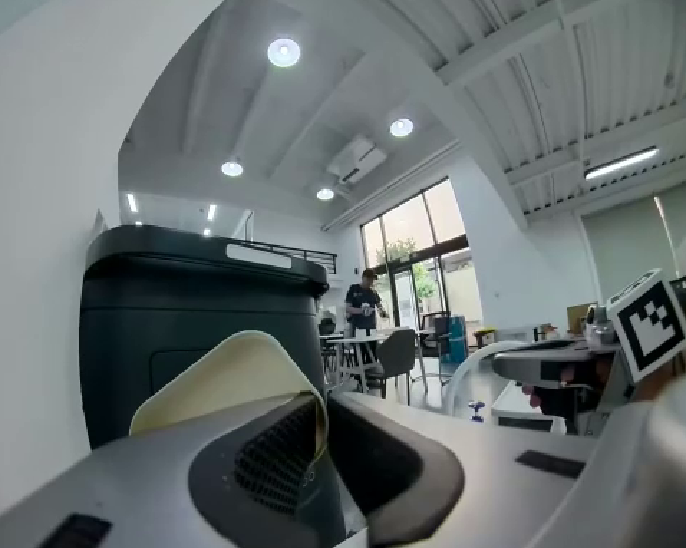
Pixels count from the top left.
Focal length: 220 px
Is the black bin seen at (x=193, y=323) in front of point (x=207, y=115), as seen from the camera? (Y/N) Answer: Y
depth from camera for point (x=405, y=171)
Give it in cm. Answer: 504.4
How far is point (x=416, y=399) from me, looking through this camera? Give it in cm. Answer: 226.3
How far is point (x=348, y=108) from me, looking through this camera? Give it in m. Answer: 3.999
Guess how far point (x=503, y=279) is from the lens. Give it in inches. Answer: 155.4
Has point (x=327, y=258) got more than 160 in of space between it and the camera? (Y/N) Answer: Y
